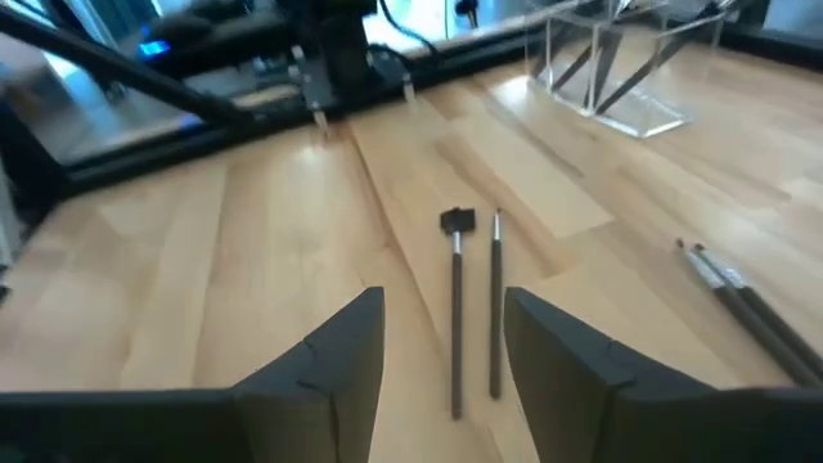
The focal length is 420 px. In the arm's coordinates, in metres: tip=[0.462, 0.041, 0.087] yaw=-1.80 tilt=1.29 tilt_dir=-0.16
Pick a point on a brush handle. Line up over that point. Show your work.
Brush handle: at (455, 256)
Going straight down, the gripper lands: below the picture
Error right in the picture ≈ 0.000 m
Error up in the picture ≈ 0.127 m
Picture right, in the arm's axes = (cos(yaw), sin(yaw)) = (cos(-1.80), sin(-1.80)) = (-0.227, -0.974)
Picture up, in the arm's axes = (-sin(yaw), cos(yaw)) = (0.974, -0.227)
Move = error right × picture right + error up × picture up = 0.000 × (-0.227, -0.974) + 0.127 × (0.974, -0.227) = (0.124, -0.029) m
Goal = tip + move = (0.462, 0.041) + (0.124, -0.029) = (0.586, 0.012) m
Length of the move = √(0.124² + (-0.029)²) = 0.127 m
Lined up already (within 0.02 m)? 0.127 ≥ 0.02, so no
